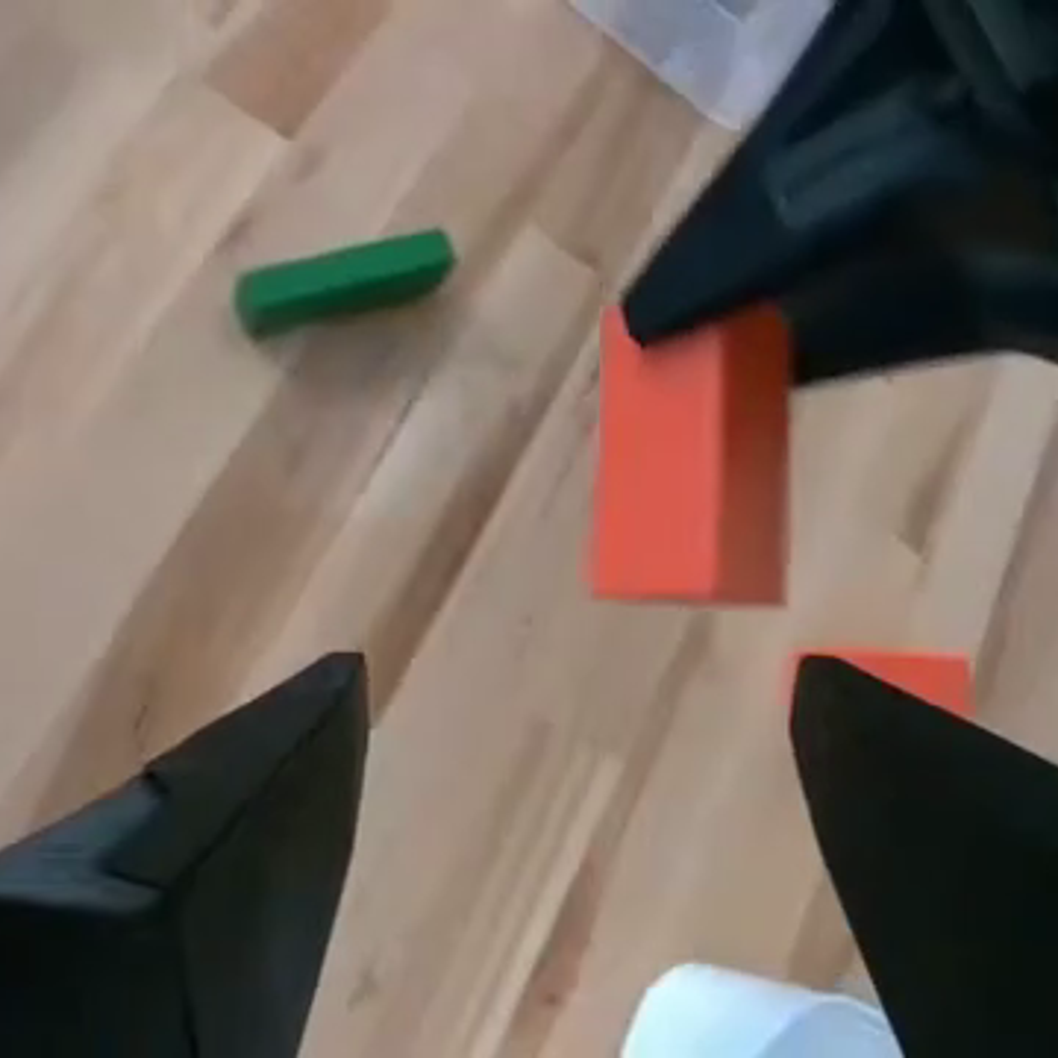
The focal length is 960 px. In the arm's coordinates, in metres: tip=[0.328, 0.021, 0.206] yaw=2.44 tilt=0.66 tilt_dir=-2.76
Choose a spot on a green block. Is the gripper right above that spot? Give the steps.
Green block: at (345, 280)
Spot straight below the gripper: (315, 735)
Gap right in the picture: about -0.001 m
Gap up in the picture: about 0.148 m
Picture right, in the arm's axes = (cos(yaw), sin(yaw)) = (cos(2.44), sin(2.44)) = (-0.764, 0.645)
Picture up, in the arm's axes = (-sin(yaw), cos(yaw)) = (-0.645, -0.764)
Move = gap right * picture right + gap up * picture up = -0.001 * (-0.764, 0.645) + 0.148 * (-0.645, -0.764) = (-0.095, -0.114) m
Target = tip + move = (0.328, 0.021) + (-0.095, -0.114) = (0.233, -0.093) m
Distance to move = sqrt((-0.095)^2 + (-0.114)^2) = 0.148 m
Lined up (within 0.02 m)? 0.148 >= 0.02, so no
